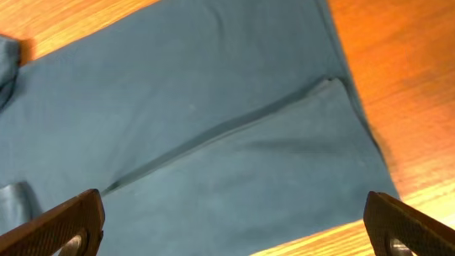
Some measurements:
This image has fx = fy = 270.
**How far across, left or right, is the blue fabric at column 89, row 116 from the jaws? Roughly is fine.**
The left/right gap between the gripper fingers and the blue fabric at column 89, row 116 measures 21cm left.

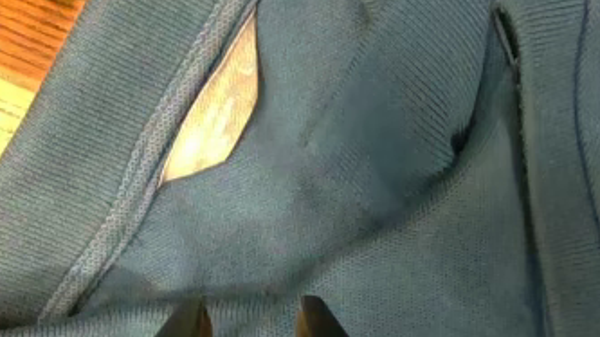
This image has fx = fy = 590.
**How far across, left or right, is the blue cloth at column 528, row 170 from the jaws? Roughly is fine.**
The left/right gap between the gripper fingers and the blue cloth at column 528, row 170 measures 7cm right.

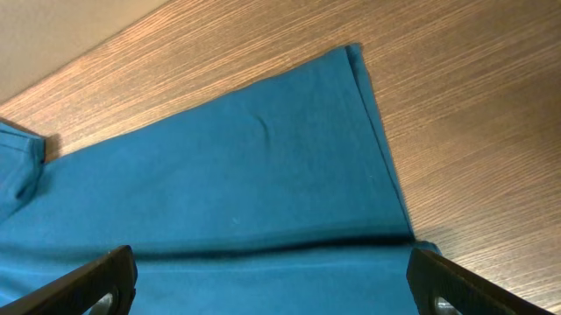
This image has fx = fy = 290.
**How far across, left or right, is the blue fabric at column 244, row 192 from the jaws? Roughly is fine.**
The left/right gap between the gripper fingers and the blue fabric at column 244, row 192 measures 4cm left.

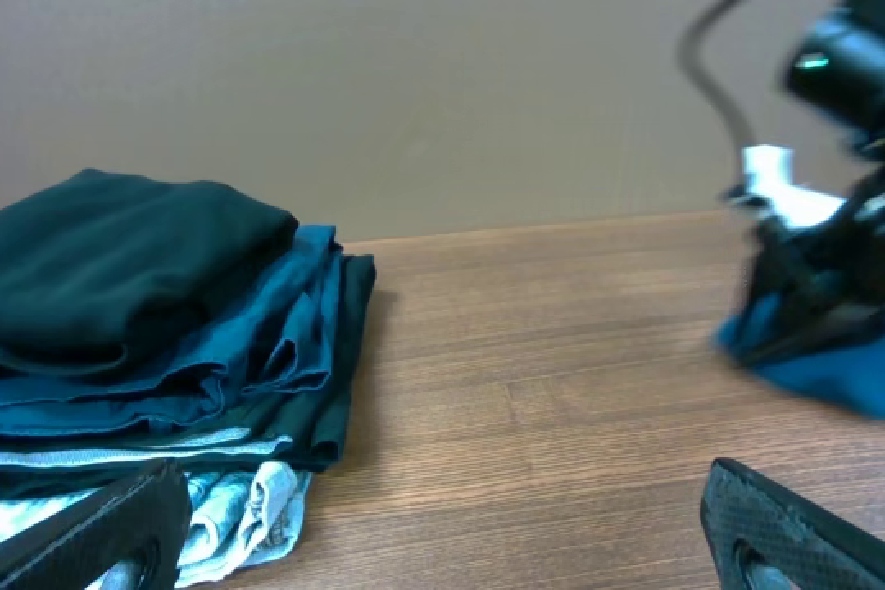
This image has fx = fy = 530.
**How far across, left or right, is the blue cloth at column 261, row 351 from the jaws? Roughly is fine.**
The left/right gap between the gripper fingers and the blue cloth at column 261, row 351 measures 11cm left.

